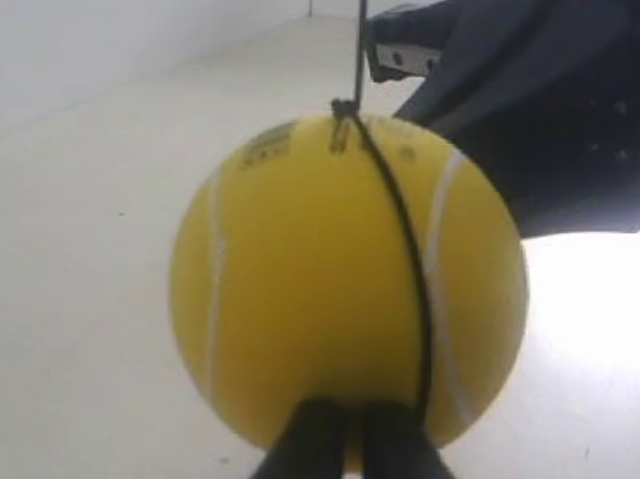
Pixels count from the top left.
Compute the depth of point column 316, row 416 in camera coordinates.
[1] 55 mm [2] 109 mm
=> [2] 109 mm
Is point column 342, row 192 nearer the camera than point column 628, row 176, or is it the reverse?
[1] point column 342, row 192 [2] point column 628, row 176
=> [1] point column 342, row 192
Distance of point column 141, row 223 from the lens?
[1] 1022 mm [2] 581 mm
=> [2] 581 mm
